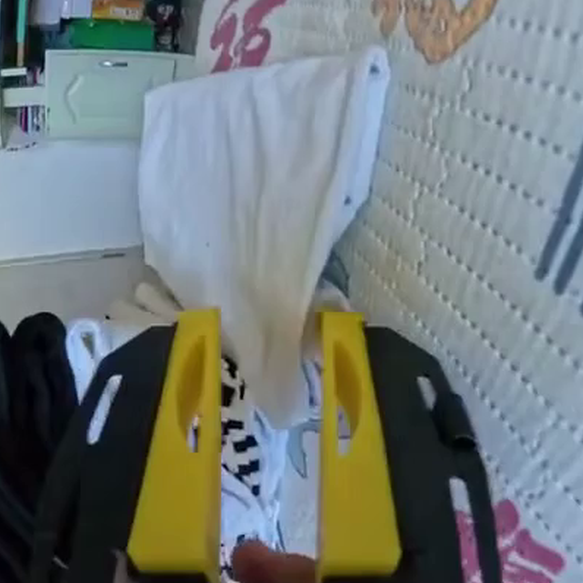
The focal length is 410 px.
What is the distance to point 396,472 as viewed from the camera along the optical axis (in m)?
0.071

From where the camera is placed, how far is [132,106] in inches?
65.30

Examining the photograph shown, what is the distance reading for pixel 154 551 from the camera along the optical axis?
5.6cm

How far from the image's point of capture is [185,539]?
5.9cm
